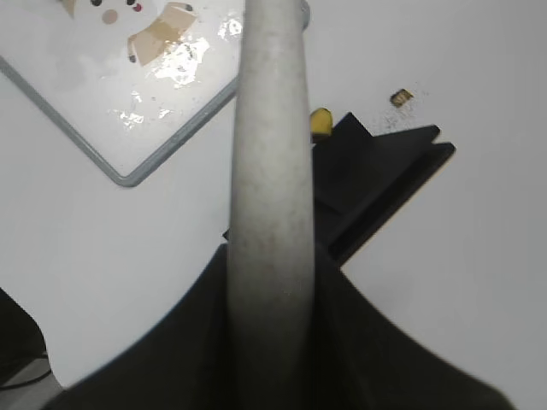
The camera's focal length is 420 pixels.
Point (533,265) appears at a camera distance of 40.6 cm.
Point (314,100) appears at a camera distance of 37.1 cm.
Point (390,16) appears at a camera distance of 37.3 cm.
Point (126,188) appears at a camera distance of 35.6 cm.
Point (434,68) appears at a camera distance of 38.1 cm.
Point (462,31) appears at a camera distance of 38.2 cm.
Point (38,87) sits 34.0 cm from the camera.
